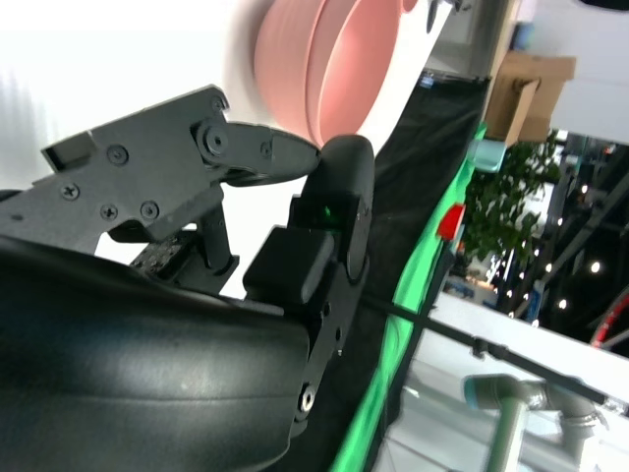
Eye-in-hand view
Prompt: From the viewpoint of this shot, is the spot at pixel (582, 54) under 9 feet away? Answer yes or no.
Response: Yes

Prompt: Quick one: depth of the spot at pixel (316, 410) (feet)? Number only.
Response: 2.7

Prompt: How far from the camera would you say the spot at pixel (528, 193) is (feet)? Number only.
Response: 11.4

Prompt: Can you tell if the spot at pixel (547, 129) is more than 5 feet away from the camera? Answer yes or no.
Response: Yes

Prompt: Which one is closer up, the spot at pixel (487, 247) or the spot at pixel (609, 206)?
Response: spot at pixel (487, 247)

